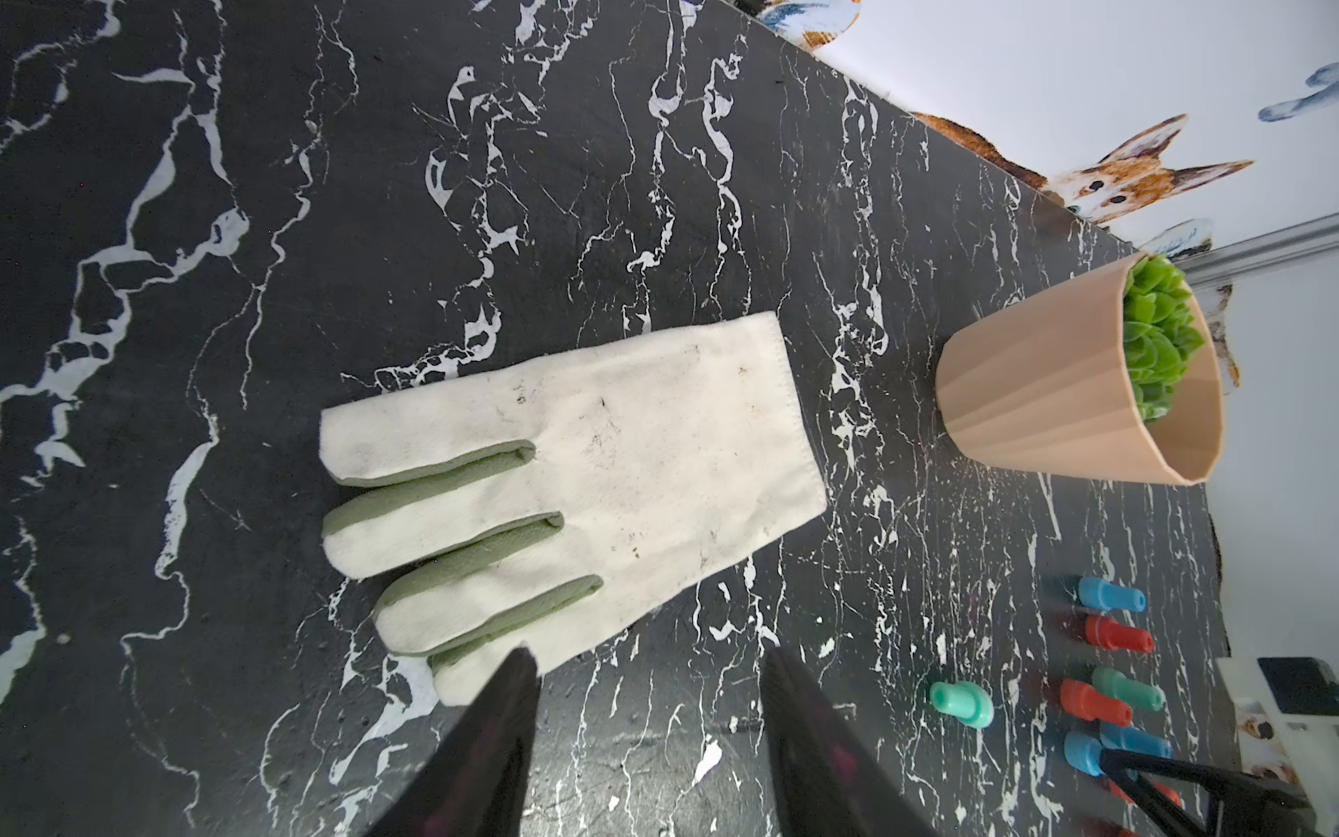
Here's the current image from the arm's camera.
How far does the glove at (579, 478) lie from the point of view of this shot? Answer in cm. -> I'd estimate 23.4 cm.
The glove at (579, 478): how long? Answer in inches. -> Probably 10.1 in.
